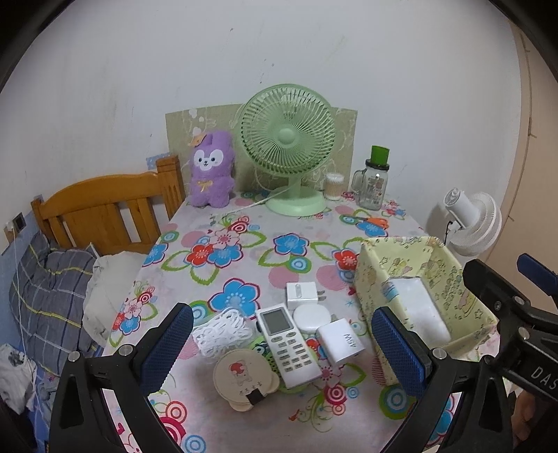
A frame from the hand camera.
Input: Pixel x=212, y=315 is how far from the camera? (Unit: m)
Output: Looks like 0.301 m.
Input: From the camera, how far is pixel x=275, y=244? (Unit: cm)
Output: The camera is 45.0 cm from pixel x=275, y=244.
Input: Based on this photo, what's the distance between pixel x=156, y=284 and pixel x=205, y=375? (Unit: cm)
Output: Best guess: 20.1 cm.
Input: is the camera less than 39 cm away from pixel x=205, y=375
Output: yes
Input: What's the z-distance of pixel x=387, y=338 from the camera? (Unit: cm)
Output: Around 8.7 cm.
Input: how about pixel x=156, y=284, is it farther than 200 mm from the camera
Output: yes
